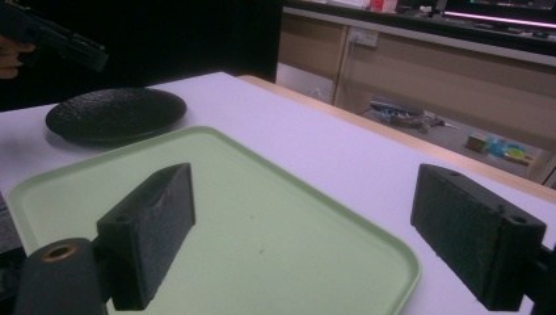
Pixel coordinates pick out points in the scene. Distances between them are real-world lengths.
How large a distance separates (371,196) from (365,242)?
0.09 m

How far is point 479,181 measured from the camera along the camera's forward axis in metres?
0.42

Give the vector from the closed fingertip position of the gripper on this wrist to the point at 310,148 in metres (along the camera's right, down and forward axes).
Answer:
(0.044, -0.020, 0.350)

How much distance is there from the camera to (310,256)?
0.916ft

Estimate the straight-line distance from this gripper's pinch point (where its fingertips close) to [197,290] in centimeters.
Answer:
18.5

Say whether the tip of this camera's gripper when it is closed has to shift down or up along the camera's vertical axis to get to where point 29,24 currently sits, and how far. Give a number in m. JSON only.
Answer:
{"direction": "up", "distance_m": 0.146}

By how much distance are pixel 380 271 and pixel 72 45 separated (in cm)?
41.4

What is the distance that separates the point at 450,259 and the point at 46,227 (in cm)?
35.5

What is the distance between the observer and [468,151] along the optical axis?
206.7 cm

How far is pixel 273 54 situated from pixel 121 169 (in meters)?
0.89

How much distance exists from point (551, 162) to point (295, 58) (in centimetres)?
158.8

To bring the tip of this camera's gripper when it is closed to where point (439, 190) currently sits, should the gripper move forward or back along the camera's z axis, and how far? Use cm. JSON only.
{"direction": "back", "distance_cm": 2.5}

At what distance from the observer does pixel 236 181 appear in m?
0.37

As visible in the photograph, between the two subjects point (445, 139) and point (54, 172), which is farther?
point (445, 139)

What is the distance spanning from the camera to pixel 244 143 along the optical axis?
1.515 feet

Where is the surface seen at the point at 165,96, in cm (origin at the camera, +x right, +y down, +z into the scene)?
(-21.7, -11.8, 55.2)

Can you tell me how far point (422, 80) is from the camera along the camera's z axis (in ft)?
5.17

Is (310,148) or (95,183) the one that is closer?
(95,183)

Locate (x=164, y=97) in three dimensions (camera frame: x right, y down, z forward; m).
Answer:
(-0.219, -0.115, 0.550)

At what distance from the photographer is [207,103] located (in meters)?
0.59

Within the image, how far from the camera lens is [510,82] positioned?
1.31 meters

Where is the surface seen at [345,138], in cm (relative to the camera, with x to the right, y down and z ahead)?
(11.9, -3.3, 50.1)

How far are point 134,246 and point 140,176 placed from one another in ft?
1.10

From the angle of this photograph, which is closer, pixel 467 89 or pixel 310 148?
pixel 310 148

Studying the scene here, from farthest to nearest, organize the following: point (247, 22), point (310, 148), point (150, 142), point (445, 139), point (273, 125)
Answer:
point (445, 139), point (247, 22), point (273, 125), point (310, 148), point (150, 142)

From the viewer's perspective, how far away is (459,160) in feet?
1.70

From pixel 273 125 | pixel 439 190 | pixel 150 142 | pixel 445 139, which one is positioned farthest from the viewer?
pixel 445 139
